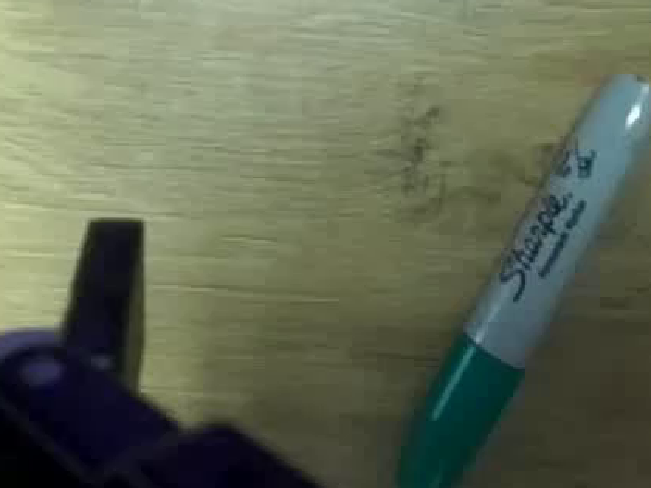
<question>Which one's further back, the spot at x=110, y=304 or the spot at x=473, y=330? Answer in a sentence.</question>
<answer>Out of the spot at x=110, y=304 and the spot at x=473, y=330, the one further from the camera is the spot at x=473, y=330.</answer>
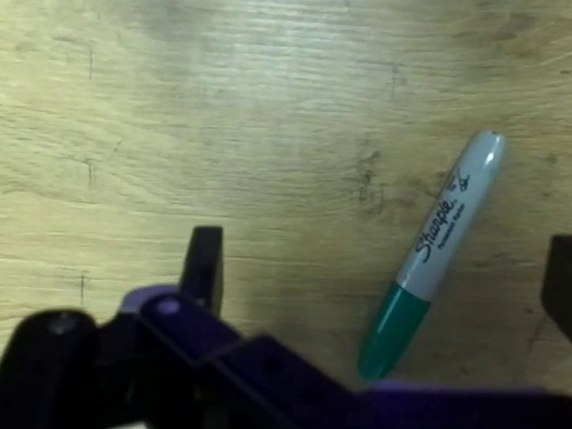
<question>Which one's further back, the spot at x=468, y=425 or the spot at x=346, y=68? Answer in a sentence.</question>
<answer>Out of the spot at x=468, y=425 and the spot at x=346, y=68, the one further from the camera is the spot at x=346, y=68.</answer>
